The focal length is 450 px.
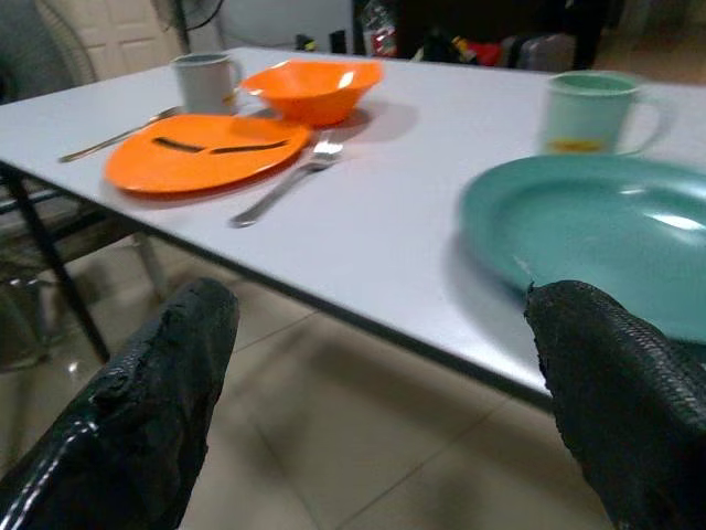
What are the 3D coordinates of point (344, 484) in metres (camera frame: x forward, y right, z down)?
(0.856, -0.012, 0.424)

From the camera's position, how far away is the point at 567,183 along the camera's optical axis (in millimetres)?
365

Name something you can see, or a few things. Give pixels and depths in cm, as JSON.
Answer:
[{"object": "teal plate", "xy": [596, 232], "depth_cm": 32.6}]

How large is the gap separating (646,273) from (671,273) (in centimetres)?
1.4

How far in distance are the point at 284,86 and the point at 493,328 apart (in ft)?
1.547

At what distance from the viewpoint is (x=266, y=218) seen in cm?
39.0

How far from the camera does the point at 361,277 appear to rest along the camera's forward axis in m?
0.313

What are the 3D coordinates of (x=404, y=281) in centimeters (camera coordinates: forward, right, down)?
(30.5, 3.6, 1.4)

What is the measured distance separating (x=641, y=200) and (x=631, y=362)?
33.5 centimetres

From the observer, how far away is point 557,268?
11.70 inches

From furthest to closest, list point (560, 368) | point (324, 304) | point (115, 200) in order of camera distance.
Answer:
point (115, 200)
point (324, 304)
point (560, 368)

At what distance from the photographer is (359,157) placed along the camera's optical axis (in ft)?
1.585

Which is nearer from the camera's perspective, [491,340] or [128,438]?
[128,438]

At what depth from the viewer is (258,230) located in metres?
0.374

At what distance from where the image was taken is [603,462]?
7.3cm

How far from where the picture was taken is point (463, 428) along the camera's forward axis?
2.975ft

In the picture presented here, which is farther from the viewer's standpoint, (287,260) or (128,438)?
(287,260)
